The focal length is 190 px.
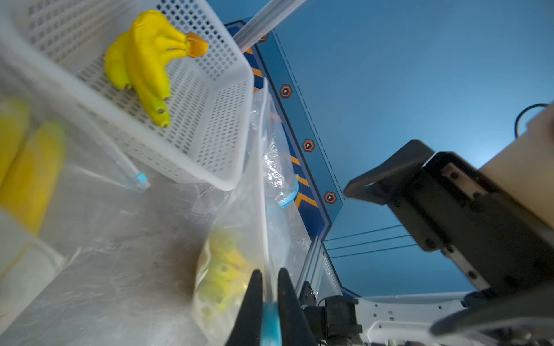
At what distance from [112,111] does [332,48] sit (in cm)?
61.8

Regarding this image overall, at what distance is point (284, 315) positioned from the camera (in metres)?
0.067

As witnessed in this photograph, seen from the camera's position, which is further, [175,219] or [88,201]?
[175,219]

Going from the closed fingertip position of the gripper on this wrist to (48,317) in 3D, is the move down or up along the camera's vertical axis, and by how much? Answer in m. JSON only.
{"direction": "down", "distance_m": 0.076}

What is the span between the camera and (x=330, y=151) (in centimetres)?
67.6

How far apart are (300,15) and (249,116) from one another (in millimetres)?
446

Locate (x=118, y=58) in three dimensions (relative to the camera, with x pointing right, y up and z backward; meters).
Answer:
(-0.213, 0.145, -0.269)

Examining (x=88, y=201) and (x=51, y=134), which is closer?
(x=51, y=134)

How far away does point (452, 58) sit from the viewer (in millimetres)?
502

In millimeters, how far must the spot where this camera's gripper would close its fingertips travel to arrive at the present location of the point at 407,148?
150

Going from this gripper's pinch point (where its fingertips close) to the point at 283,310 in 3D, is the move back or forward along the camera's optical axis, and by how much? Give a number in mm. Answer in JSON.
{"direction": "back", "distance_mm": 26}

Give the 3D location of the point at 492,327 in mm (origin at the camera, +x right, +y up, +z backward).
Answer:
(108, -72, -95)

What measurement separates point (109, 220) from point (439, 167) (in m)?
0.355

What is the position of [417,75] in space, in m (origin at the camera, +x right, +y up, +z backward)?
(0.405, 0.245, -0.536)

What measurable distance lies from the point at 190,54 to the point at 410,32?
0.567 meters

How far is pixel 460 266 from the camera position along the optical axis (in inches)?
6.09

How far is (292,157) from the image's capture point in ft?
2.414

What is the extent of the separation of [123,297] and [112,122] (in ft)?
0.614

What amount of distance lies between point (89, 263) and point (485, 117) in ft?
2.765

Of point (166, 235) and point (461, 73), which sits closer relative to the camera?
point (166, 235)

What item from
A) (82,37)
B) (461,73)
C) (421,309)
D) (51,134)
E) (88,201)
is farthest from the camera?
(461,73)

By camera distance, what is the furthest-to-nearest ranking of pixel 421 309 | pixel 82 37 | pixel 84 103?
pixel 421 309 → pixel 82 37 → pixel 84 103

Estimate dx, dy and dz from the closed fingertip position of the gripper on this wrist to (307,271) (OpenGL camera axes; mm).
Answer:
(111, -246, -506)

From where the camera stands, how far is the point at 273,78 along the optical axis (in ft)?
2.275

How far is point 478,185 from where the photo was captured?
149 mm

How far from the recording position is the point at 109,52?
0.901ft

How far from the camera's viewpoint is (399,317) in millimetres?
384
